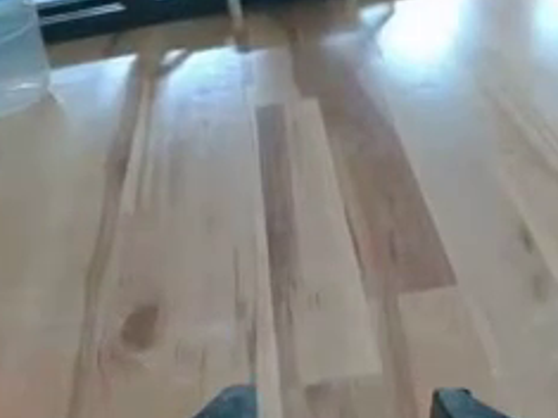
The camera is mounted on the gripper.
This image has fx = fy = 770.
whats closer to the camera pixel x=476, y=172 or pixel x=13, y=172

Pixel x=476, y=172

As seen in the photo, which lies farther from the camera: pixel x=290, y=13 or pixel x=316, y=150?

Pixel x=290, y=13

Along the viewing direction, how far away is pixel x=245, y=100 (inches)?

Roughly 22.4 inches

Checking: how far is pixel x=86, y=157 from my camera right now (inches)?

Roughly 21.1 inches

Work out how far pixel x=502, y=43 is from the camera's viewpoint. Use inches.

Roughly 23.1 inches

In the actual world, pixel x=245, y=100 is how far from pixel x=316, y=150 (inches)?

Roughly 4.0 inches

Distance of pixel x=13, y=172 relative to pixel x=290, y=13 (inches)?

Roughly 12.2 inches

